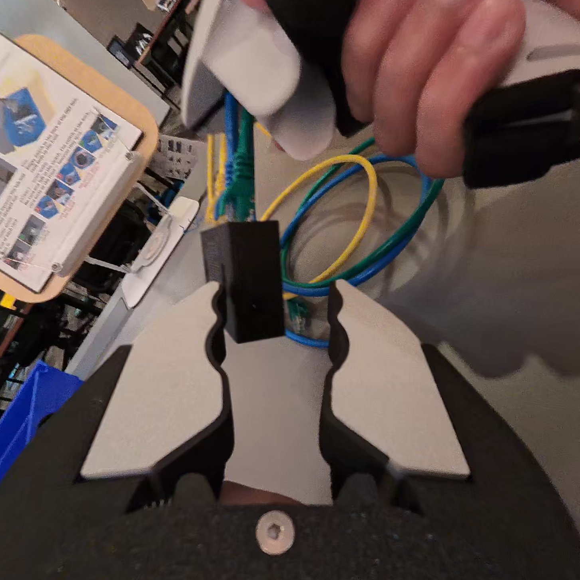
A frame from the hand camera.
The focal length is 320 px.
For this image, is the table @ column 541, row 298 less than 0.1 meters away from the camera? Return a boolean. false
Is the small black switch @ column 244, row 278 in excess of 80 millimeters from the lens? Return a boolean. true
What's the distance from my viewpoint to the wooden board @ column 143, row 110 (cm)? 48.4 centimeters
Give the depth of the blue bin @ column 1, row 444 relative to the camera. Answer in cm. 39.4 centimeters
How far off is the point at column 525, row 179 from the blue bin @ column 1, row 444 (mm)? 582 millimeters
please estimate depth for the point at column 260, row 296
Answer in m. 0.136 meters
